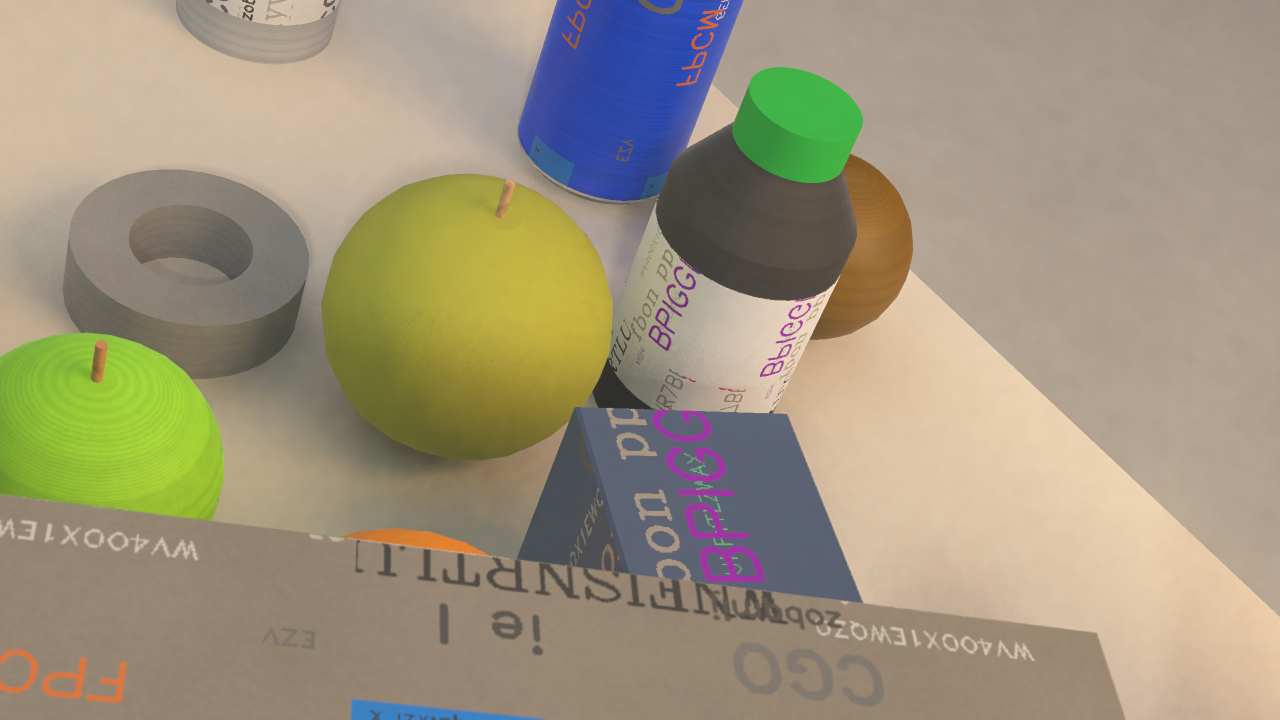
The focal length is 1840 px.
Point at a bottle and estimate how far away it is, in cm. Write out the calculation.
Pixel: (738, 255)
Edge pixels: (650, 219), (832, 289)
Span in pixels = sqrt((832 - 650)^2 + (289 - 219)^2) = 195 px
Real span: about 5.0 cm
Depth = focal length * real span / span in pixels = 1840 * 5.0 / 195 = 47.2 cm
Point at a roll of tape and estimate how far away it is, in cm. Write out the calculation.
Pixel: (196, 232)
Edge pixels: (68, 245), (300, 299)
Span in pixels = sqrt((300 - 68)^2 + (299 - 245)^2) = 238 px
Real span: about 6.0 cm
Depth = focal length * real span / span in pixels = 1840 * 6.0 / 238 = 46.4 cm
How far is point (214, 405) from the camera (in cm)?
46.9
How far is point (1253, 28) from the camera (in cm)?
229.8
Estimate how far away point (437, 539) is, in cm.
37.5
